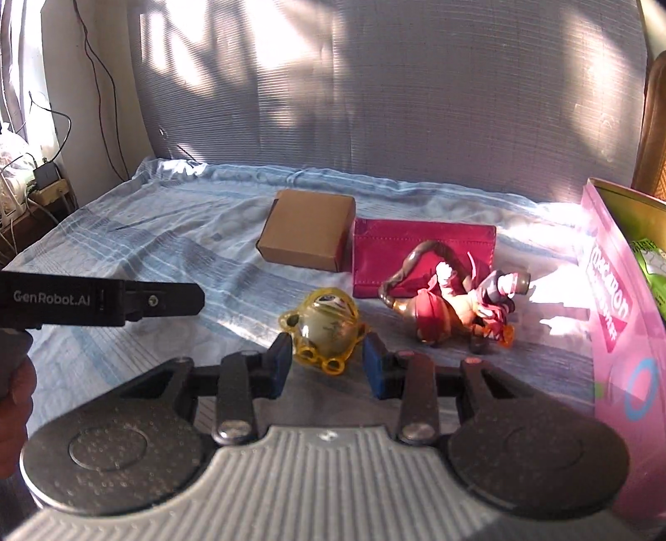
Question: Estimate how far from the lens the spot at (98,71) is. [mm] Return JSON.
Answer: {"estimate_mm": 453}

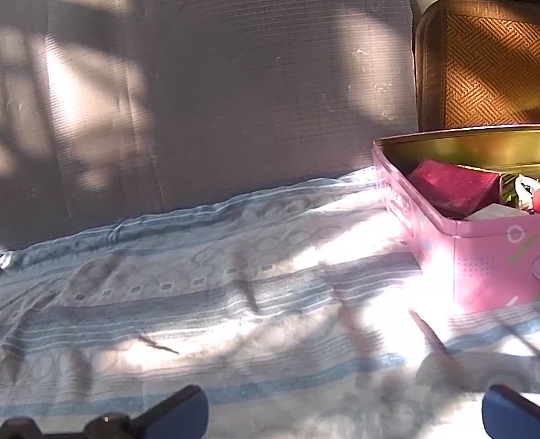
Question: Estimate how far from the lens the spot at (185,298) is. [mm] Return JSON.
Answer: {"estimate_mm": 387}

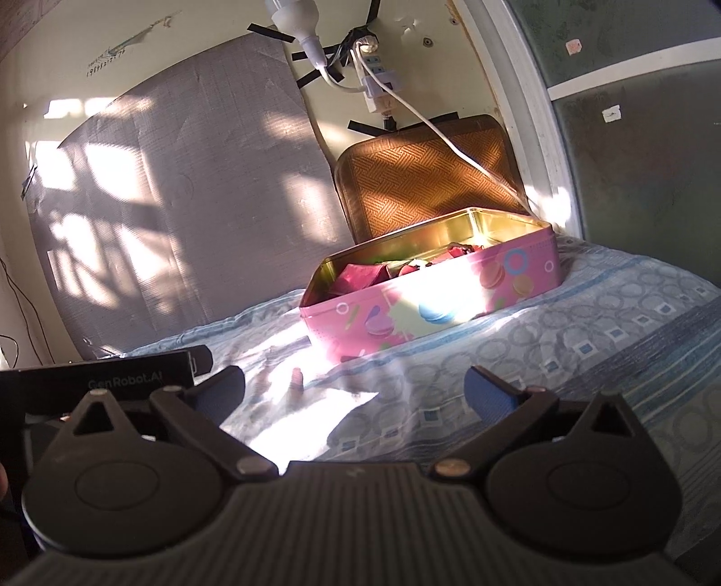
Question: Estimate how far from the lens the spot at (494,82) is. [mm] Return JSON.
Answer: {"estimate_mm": 570}

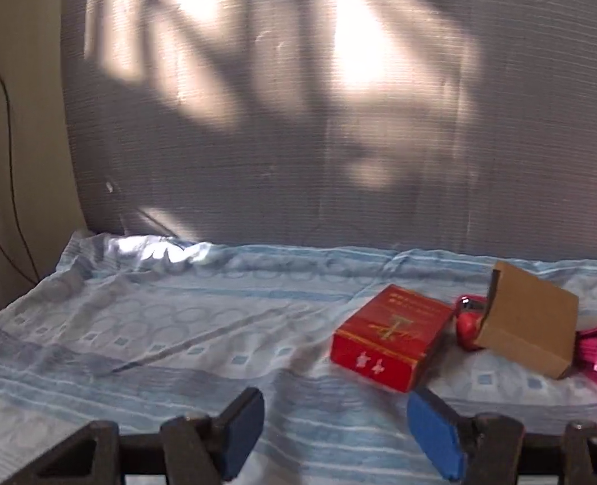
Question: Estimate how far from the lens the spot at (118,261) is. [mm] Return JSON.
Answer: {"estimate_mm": 441}

